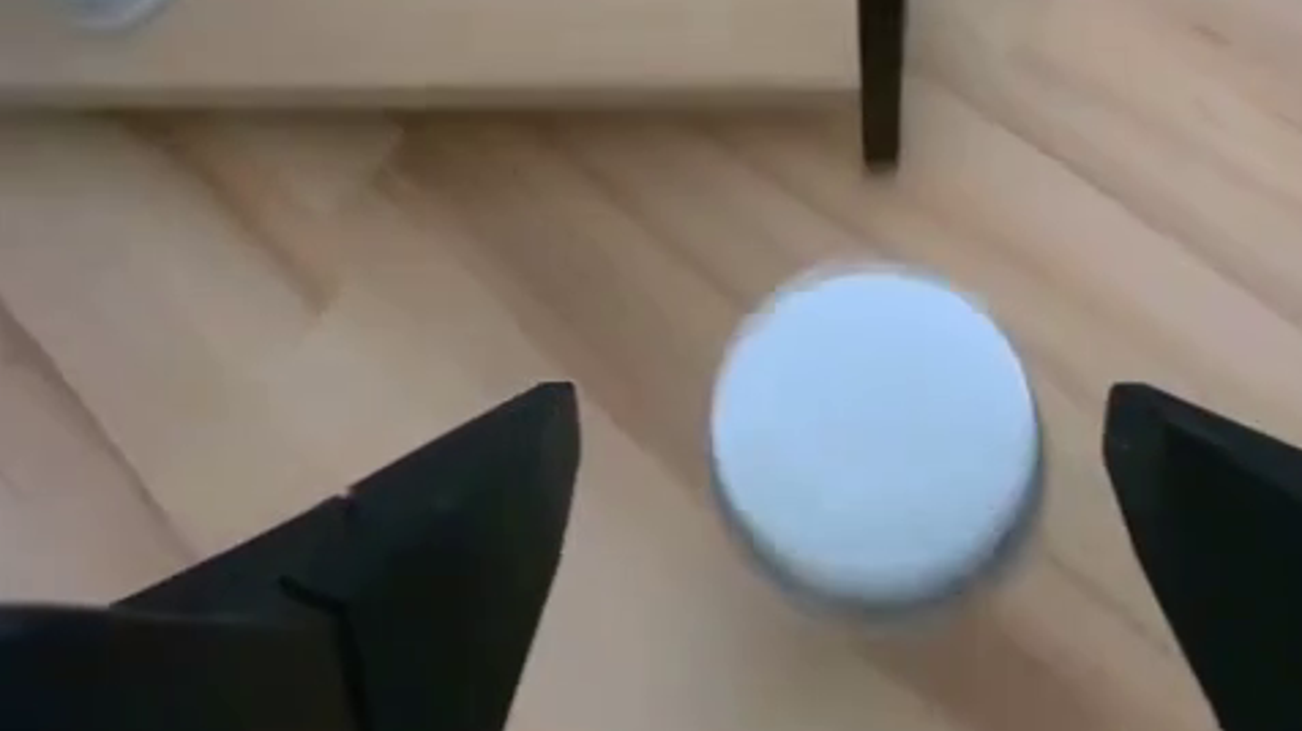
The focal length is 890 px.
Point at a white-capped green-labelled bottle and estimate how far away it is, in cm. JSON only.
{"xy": [874, 426], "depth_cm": 13.6}
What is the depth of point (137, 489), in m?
0.273
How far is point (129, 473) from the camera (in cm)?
27.5
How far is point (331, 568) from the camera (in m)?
0.062
